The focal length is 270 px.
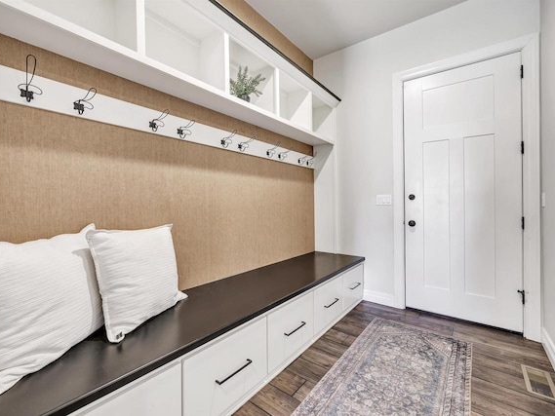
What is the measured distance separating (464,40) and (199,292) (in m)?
2.94

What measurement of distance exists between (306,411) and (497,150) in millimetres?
2367

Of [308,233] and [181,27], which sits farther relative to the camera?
[308,233]

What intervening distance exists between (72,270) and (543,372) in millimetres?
2593

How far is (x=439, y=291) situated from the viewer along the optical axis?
8.11 ft

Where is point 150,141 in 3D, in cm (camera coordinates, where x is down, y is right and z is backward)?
(-39, -74, -157)

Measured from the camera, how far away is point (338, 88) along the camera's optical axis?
3.00m

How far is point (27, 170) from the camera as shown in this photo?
1.13 metres

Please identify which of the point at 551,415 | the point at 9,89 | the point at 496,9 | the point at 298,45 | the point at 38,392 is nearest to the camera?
the point at 38,392

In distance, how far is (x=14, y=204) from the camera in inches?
42.9

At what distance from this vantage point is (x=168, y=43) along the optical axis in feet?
5.48

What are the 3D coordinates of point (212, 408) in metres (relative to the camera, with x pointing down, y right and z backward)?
(0.91, -0.30, -1.21)

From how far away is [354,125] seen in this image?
2.89 meters

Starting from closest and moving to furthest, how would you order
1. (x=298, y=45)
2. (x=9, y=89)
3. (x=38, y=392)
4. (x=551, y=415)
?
(x=38, y=392) < (x=9, y=89) < (x=551, y=415) < (x=298, y=45)

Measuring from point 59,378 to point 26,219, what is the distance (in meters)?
0.66

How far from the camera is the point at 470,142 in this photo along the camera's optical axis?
230 centimetres

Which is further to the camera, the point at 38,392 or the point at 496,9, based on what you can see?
the point at 496,9

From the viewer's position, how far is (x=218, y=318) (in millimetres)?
1329

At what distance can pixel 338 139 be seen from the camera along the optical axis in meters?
2.99

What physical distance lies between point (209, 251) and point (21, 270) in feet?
3.66

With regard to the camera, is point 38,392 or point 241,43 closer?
point 38,392

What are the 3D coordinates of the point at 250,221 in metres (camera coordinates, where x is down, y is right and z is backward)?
(0.12, -0.23, -2.28)

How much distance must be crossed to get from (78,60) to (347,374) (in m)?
2.21
